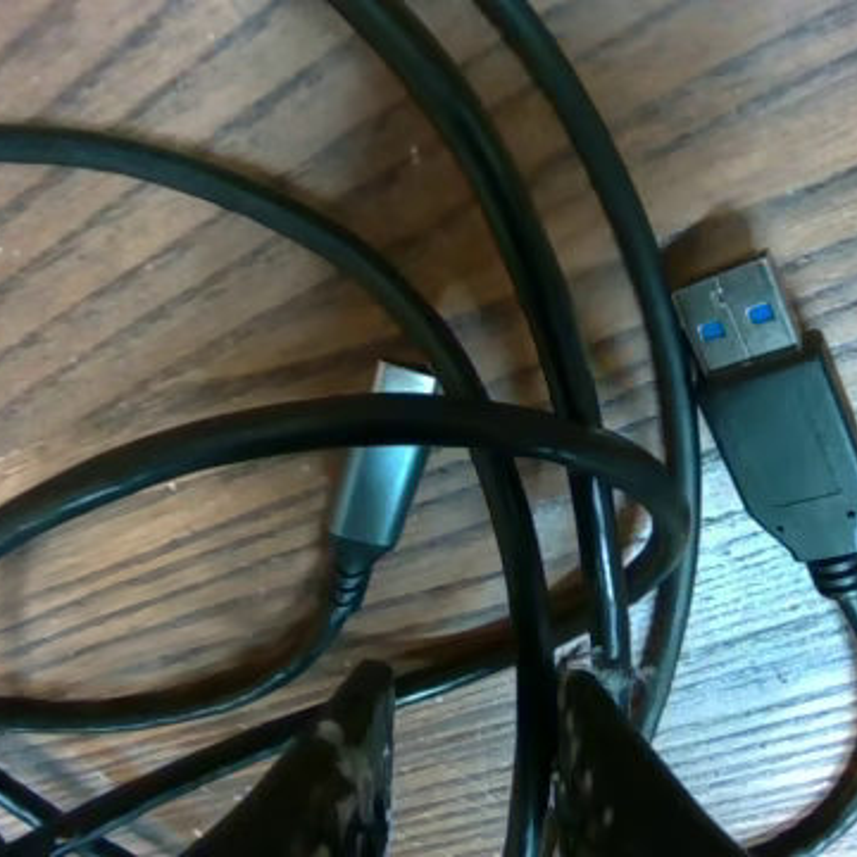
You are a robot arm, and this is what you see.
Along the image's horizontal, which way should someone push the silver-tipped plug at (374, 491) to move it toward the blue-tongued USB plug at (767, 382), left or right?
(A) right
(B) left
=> A
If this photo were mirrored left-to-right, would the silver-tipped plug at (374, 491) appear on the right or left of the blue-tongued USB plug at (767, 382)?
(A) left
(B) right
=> B
